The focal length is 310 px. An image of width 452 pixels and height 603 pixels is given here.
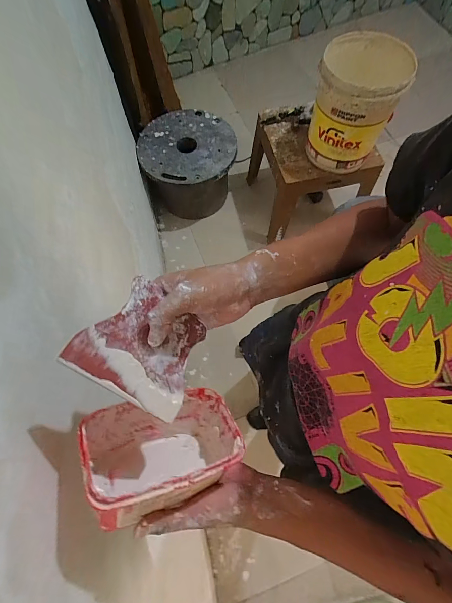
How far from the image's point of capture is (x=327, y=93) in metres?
1.08

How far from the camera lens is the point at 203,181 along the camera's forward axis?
1432mm

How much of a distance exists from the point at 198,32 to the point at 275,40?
72.6 cm

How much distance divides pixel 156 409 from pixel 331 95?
3.926 ft

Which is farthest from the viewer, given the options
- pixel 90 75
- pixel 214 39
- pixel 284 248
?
pixel 214 39

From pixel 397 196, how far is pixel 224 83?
7.468ft

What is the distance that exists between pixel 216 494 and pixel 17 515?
18.5 cm

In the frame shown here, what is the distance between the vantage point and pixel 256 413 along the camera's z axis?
54.75 inches

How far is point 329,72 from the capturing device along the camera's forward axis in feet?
3.33

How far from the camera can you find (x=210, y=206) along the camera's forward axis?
1666 mm

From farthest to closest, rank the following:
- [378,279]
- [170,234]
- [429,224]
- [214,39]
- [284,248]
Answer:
[214,39] > [170,234] > [284,248] > [378,279] > [429,224]

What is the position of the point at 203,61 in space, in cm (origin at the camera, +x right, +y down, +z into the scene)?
(-14.9, -158.8, 204.8)

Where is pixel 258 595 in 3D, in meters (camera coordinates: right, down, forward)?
(0.123, 1.127, 1.186)

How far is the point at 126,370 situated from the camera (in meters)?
0.29

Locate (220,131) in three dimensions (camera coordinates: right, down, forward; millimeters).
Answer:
(-25, -795, 1446)

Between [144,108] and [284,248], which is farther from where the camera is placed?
[144,108]

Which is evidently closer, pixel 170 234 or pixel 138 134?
pixel 138 134

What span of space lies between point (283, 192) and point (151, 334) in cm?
120.4

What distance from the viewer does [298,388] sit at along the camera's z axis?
36.8cm

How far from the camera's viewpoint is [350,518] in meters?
0.34

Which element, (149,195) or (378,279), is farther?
(149,195)

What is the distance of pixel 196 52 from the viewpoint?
1.94 metres

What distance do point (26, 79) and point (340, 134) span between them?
1.00 m
